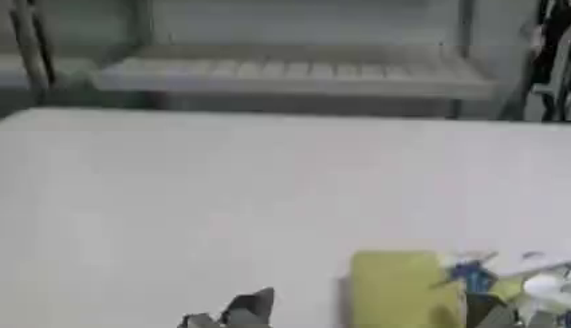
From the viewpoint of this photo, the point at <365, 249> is 0.304 m away.
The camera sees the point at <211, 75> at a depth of 1.018 m.
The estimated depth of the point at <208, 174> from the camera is 0.420 m.
